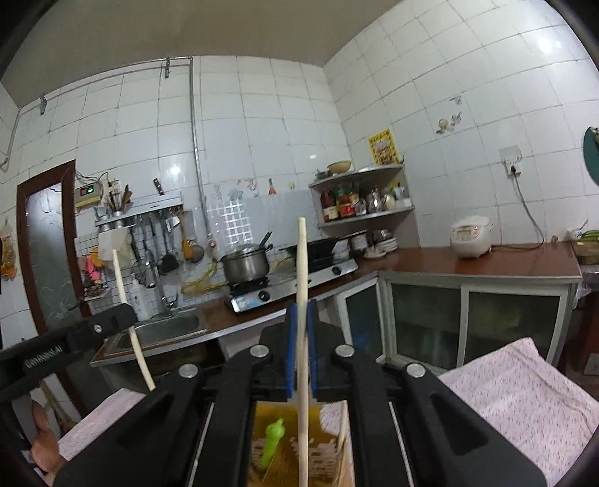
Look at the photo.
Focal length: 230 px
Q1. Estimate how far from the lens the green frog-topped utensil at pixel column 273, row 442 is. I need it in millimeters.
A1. about 168mm

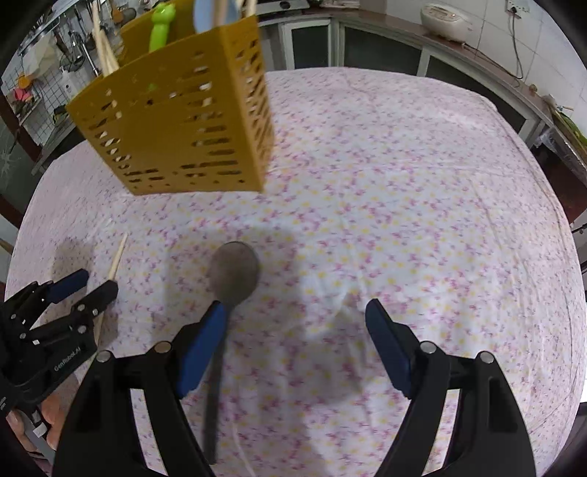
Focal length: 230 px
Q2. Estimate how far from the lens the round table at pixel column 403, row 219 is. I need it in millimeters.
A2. about 159mm

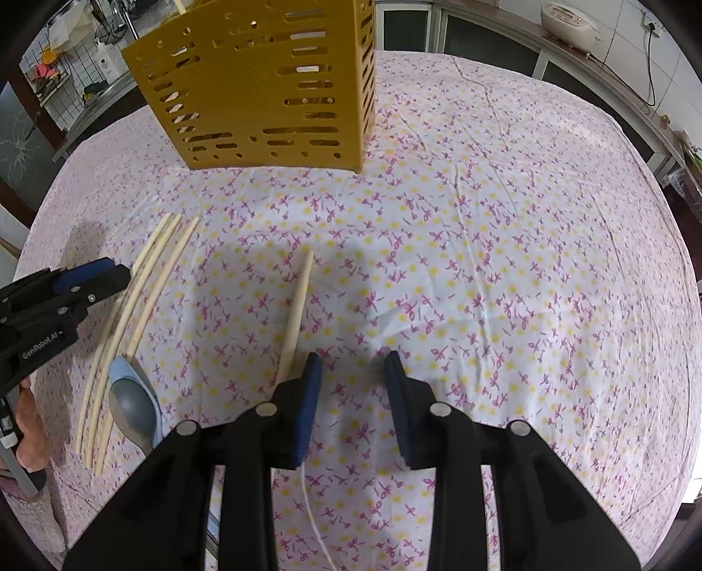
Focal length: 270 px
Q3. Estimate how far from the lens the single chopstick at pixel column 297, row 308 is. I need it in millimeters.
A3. about 137mm

